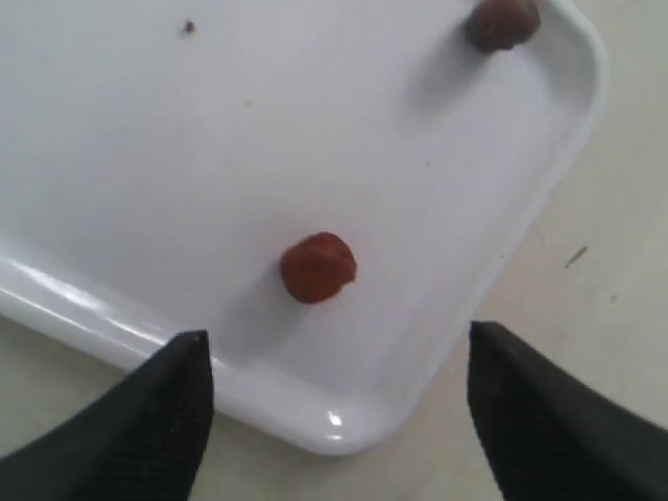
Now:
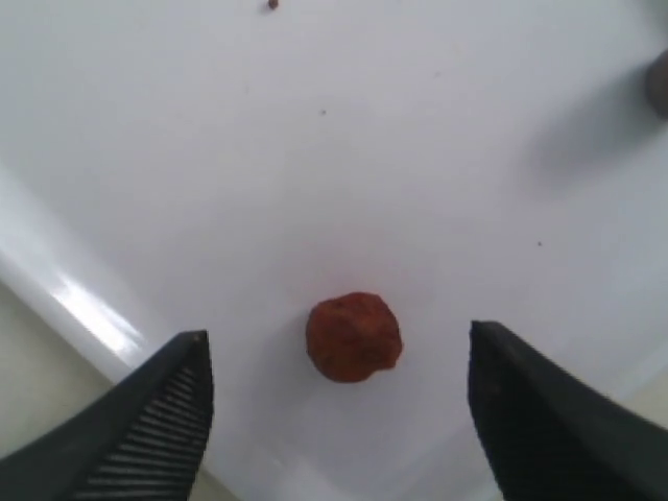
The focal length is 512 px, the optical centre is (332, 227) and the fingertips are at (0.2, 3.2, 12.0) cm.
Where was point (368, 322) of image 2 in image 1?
[330, 249]
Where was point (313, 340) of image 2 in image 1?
[289, 277]
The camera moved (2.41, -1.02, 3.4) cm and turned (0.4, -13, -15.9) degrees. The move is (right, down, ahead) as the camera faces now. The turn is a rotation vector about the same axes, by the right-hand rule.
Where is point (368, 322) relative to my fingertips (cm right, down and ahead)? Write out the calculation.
In image 1: (330, 249)
Lens distortion: small
Corrected for the turn = (330, 249) rotated by (-0.4, 13, 15.9) degrees = (440, 268)
Parallax in x = 440 − 368 = 72 px
Pixels from centre = 440 − 332 = 108 px
Depth = (focal length × move right − pixels from centre × move ahead) / parallax = (512 × 2.41 − 108 × 3.4) / 72 = (1233.92 − 367.2) / 72 = 866.72 / 72 = 12.0 cm
Right of the camera = (x − centre x) × depth / focal length = (368 − 332) × 12.0 / 512 = 0.8 cm
Down from the camera = (y − centre y) × depth / focal length = (322 − 227) × 12.0 / 512 = 2.2 cm
Offset = (right, down, depth) − fingertips = (0.8, 2.2, 12.0) − (0.2, 3.2, 12.0) = (0.6, -1.0, 0.0) cm
Would closing now pinch that exact spot? yes
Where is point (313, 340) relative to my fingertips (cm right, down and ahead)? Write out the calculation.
In image 1: (289, 277)
Lens distortion: small
Corrected for the turn = (289, 277) rotated by (-0.4, 13, 15.9) degrees = (392, 283)
Parallax in x = 392 − 313 = 79 px
Pixels from centre = 392 − 332 = 60 px
Depth = (focal length × move right − pixels from centre × move ahead) / parallax = (512 × 2.41 − 60 × 3.4) / 79 = (1233.92 − 204) / 79 = 1029.92 / 79 = 13.0 cm
Right of the camera = (x − centre x) × depth / focal length = (313 − 332) × 13.0 / 512 = -0.5 cm
Down from the camera = (y − centre y) × depth / focal length = (340 − 227) × 13.0 / 512 = 2.9 cm
Offset = (right, down, depth) − fingertips = (-0.5, 2.9, 13.0) − (0.2, 3.2, 12.0) = (-0.7, -0.3, 1.0) cm
Would closing now pinch that exact spot? maybe
